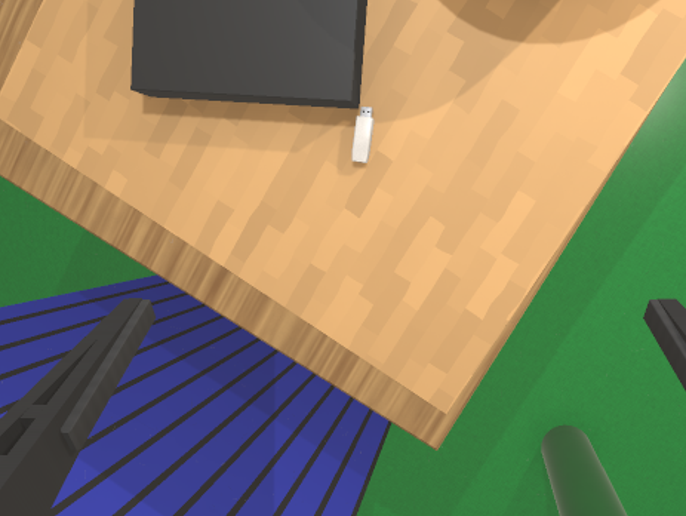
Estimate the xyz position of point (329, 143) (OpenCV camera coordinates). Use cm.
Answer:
(-0.9, -7.9, 37.5)

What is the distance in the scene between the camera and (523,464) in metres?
1.006

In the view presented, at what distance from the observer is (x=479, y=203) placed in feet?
1.164

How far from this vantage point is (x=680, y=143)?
892 mm

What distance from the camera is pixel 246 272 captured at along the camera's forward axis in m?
0.398

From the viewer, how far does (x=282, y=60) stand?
351 mm

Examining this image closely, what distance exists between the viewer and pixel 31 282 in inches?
48.06

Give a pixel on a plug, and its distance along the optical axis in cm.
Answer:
[362, 135], 36.1 cm

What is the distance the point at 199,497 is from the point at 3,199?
0.907 meters

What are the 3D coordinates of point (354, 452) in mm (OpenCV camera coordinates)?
(20, 310, 869)

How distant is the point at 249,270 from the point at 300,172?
7.9cm

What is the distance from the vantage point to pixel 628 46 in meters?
0.324

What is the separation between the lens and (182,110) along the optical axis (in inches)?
15.69
